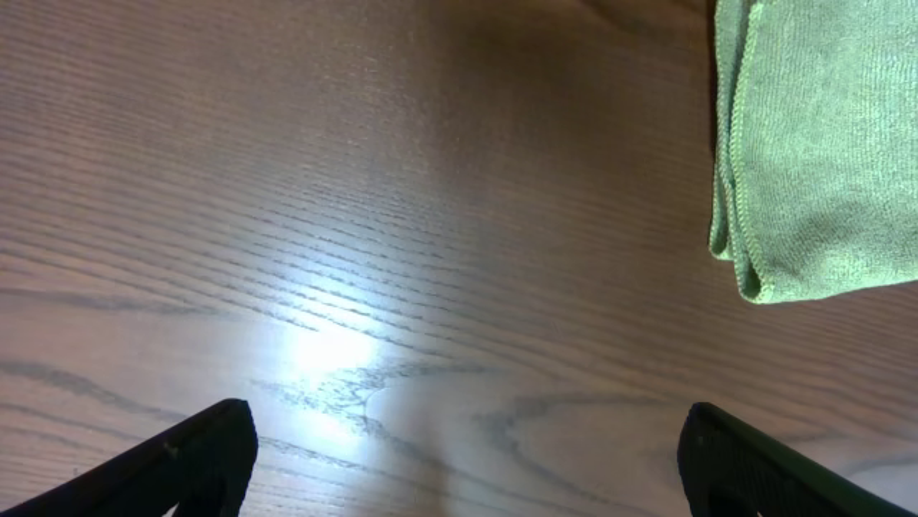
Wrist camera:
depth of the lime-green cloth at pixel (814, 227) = 22.5 cm
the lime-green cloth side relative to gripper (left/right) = right
